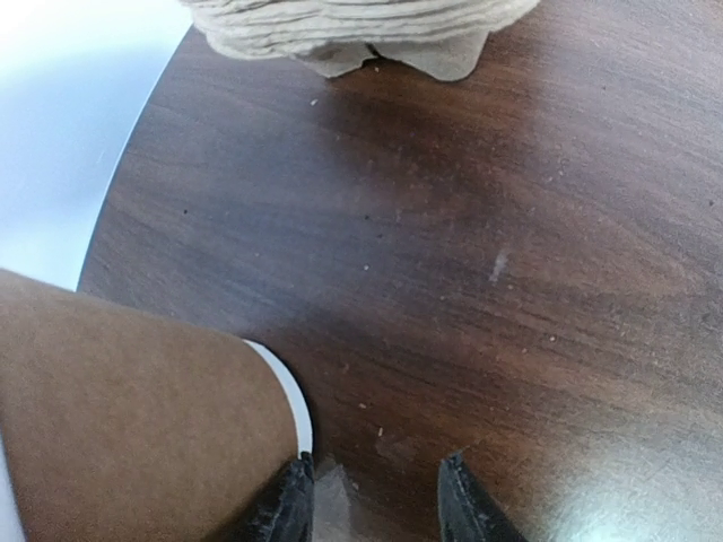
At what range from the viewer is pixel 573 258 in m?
0.095

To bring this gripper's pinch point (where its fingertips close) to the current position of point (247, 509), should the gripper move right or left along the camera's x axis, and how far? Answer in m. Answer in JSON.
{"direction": "left", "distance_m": 0.027}

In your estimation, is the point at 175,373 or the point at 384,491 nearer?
the point at 175,373

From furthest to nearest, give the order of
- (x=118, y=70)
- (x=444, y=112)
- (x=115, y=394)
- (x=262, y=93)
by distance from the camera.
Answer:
1. (x=118, y=70)
2. (x=262, y=93)
3. (x=444, y=112)
4. (x=115, y=394)

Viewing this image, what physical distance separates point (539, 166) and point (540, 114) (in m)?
0.018

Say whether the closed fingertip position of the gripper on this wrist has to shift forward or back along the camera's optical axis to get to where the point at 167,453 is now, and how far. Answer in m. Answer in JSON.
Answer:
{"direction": "back", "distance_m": 0.041}

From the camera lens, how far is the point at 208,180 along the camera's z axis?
0.456 feet

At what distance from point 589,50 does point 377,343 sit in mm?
122

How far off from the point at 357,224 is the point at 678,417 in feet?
0.374

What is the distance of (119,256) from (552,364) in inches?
7.19

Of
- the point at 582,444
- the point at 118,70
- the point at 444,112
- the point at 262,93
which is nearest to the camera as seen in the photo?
the point at 582,444

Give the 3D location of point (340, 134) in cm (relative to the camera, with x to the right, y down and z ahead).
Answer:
(-1.1, -5.0, 12.3)

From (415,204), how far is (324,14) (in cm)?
6.1

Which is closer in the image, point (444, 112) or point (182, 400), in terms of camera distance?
point (182, 400)

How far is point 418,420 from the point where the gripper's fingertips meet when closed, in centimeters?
2.0

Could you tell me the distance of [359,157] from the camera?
0.119 m

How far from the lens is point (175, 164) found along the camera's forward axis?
0.484ft

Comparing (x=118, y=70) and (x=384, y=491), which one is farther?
(x=118, y=70)

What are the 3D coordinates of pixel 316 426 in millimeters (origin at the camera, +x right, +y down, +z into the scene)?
(-17, 45, 112)

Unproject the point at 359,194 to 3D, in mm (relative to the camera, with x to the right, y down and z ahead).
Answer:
(-4, -27, 117)

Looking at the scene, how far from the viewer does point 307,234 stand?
0.121m

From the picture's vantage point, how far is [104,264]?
0.157 metres

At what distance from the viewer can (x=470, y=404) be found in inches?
3.90

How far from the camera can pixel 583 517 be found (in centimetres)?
8.4

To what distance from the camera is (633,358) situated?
86 mm

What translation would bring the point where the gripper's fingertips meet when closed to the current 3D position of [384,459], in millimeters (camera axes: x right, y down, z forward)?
(3, 0, 11)

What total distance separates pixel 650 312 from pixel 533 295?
3.5cm
